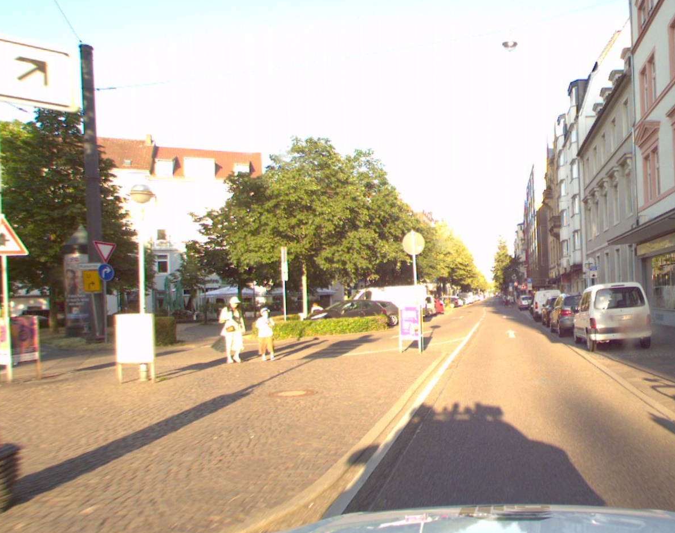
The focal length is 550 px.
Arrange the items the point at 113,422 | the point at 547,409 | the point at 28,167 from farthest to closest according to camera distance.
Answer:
the point at 28,167
the point at 113,422
the point at 547,409

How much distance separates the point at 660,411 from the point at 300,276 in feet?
99.8

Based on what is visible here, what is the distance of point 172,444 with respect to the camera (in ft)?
21.1

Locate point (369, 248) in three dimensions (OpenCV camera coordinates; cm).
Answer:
(180, -91, 3000)

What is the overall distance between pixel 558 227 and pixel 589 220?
15570 mm

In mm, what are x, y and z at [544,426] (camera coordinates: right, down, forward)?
(2376, 1860, 6025)

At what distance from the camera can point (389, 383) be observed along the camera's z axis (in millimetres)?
9926

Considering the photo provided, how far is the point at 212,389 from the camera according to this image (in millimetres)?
10308

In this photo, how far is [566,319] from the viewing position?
1837cm

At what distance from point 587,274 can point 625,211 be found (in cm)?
1278

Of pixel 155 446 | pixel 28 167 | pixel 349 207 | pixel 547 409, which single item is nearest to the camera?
pixel 155 446

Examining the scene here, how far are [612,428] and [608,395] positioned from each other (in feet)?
7.52

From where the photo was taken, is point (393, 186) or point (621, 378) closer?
point (621, 378)

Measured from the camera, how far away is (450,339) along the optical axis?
1990 cm

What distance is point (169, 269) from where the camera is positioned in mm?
72089

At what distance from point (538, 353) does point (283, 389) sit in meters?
7.62

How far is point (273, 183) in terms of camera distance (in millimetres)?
27433

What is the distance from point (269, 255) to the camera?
26919 millimetres

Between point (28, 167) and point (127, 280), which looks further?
point (127, 280)

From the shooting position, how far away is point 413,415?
7.23m

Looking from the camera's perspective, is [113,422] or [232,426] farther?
[113,422]

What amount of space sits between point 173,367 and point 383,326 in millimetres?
13091

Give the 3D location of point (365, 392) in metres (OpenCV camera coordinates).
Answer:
(0.48, 2.00, 9.04)
